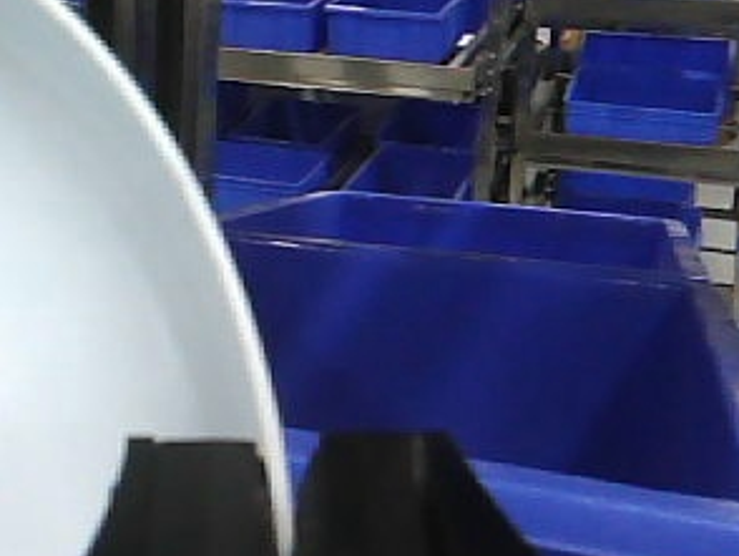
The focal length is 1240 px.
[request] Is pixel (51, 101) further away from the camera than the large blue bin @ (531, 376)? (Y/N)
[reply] N.
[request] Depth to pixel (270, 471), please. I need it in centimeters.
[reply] 11 cm.
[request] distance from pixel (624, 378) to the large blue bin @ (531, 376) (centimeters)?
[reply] 6 cm.
